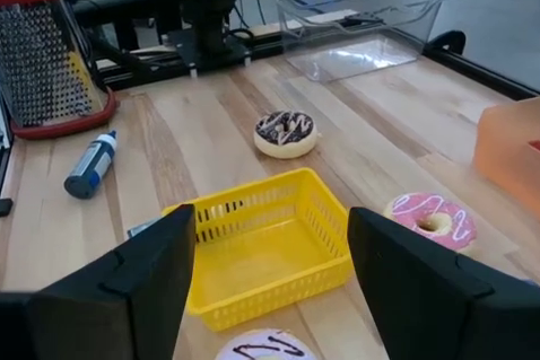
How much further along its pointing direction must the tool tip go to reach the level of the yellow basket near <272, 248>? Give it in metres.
0.214 metres
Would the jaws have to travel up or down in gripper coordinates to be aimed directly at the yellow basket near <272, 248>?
down
